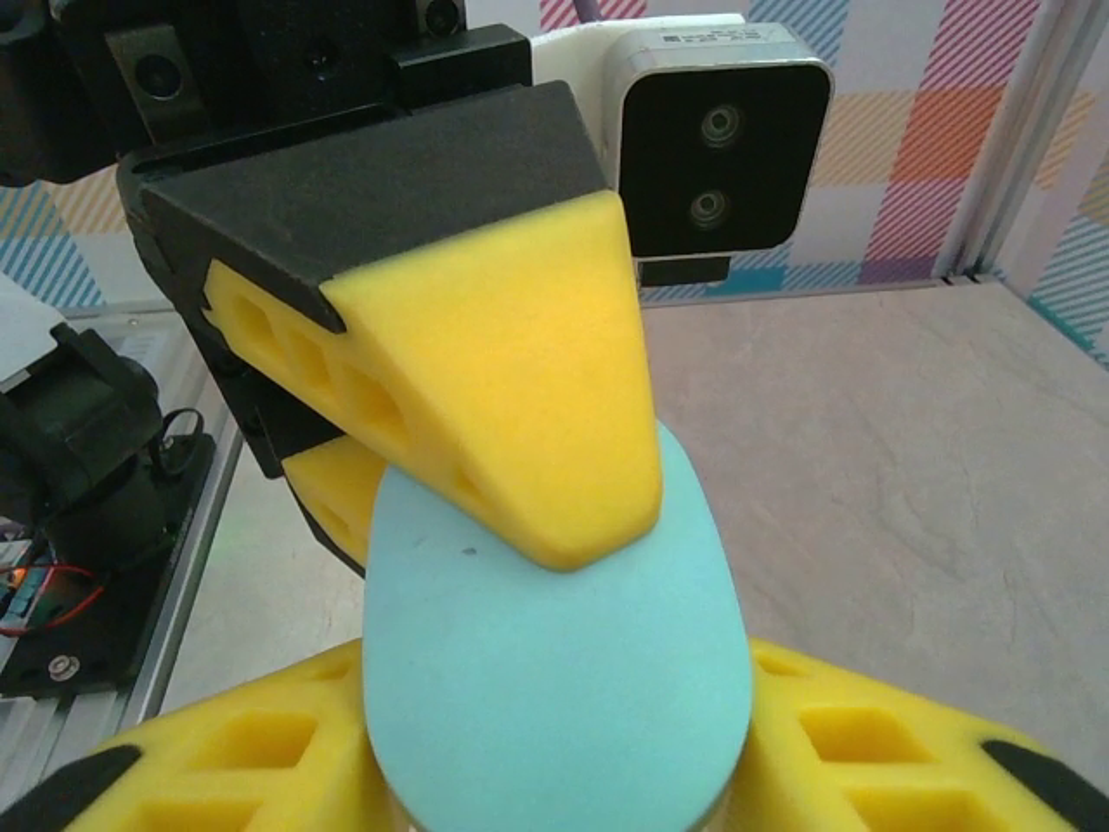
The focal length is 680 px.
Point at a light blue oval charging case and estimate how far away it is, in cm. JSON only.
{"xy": [541, 701], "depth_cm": 6.4}
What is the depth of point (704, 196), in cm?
14.2
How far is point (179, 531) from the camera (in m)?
0.438
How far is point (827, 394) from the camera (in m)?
0.545
